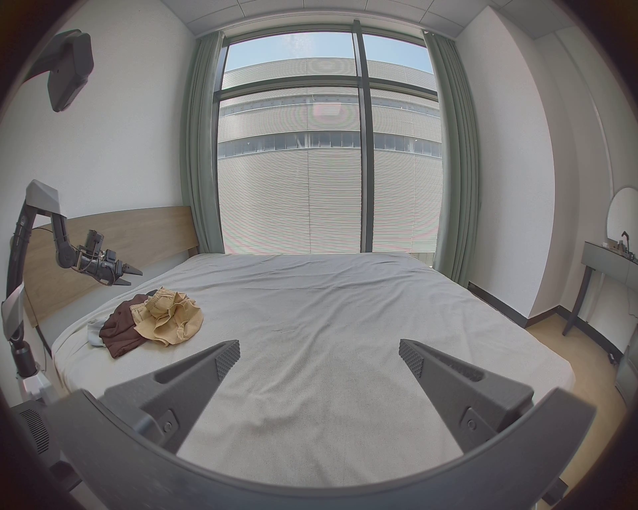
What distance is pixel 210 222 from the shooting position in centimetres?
140.7

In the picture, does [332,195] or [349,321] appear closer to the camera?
[349,321]

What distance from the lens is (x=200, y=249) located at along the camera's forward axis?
58.12 inches

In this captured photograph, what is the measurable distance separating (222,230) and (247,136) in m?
0.943

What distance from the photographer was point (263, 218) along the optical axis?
1.558 metres

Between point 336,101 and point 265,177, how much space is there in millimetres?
1013

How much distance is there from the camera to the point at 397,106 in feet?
4.024

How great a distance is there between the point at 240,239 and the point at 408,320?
1555mm

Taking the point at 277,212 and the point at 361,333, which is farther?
the point at 277,212

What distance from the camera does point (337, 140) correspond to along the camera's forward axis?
54.91 inches

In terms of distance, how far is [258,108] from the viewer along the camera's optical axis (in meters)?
1.293

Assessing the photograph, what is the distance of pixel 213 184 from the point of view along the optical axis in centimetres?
135.5

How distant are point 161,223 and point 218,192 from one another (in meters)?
0.630

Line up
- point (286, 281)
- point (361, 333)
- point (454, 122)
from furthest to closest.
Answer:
point (454, 122) > point (286, 281) > point (361, 333)

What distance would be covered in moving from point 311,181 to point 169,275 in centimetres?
136.3

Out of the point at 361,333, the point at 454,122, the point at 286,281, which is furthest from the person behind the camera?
the point at 454,122

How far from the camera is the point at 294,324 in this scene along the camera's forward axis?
561 mm

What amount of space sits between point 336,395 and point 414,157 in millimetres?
1789

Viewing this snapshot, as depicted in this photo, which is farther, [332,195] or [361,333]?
[332,195]

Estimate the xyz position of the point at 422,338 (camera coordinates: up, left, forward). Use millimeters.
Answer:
(-254, -319, 448)

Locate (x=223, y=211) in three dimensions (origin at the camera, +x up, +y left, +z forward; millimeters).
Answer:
(429, 929, 1526)

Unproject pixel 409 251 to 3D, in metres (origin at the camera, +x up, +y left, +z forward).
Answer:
(0.039, -0.871, 1.520)

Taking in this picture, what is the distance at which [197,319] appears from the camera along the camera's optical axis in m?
0.532
